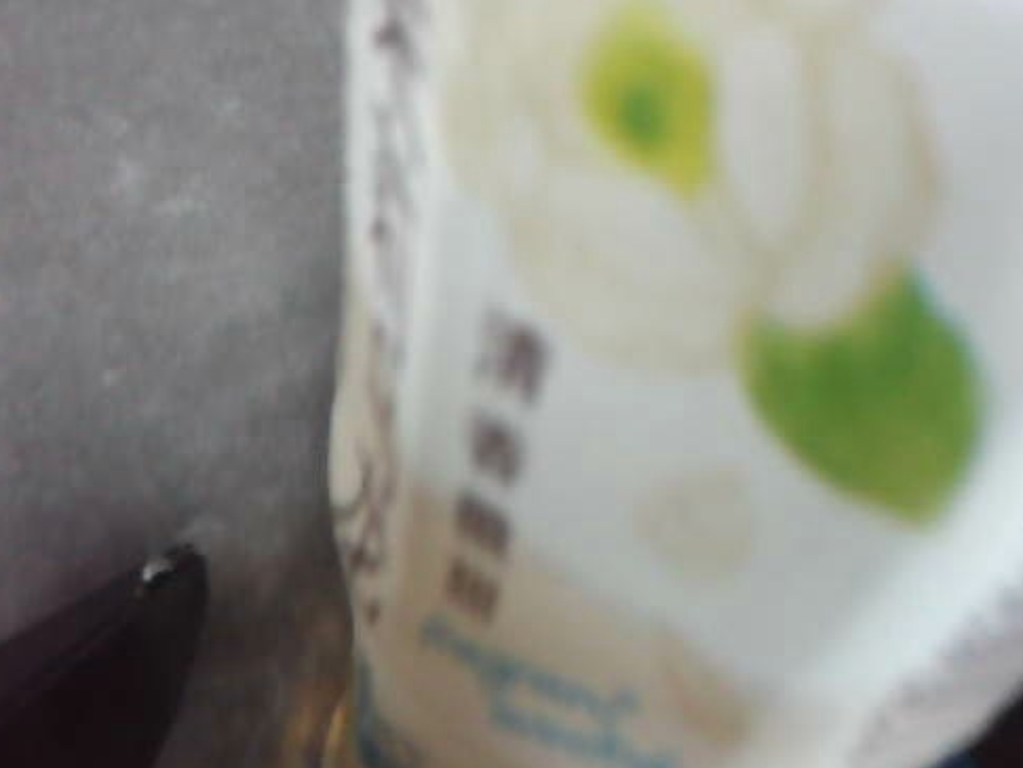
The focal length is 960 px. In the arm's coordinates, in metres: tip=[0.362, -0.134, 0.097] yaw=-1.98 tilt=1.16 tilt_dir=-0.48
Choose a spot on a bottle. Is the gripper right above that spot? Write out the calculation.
Bottle: at (718, 357)
Where the gripper would land: (571, 566)
Error right in the image: about 0.014 m
Error up in the image: about 0.011 m
Image right, in the arm's axes = (cos(yaw), sin(yaw)) = (cos(-1.98), sin(-1.98)) = (-0.398, -0.917)
Image up, in the arm's axes = (-sin(yaw), cos(yaw)) = (0.917, -0.398)
Move = error right * image right + error up * image up = 0.014 * (-0.398, -0.917) + 0.011 * (0.917, -0.398) = (0.005, -0.017) m
New position = tip + move = (0.362, -0.134) + (0.005, -0.017) = (0.367, -0.151) m
Length of the move = sqrt(0.005^2 + (-0.017)^2) = 0.018 m
Lined up (within 0.02 m)? 0.018 < 0.02, so yes
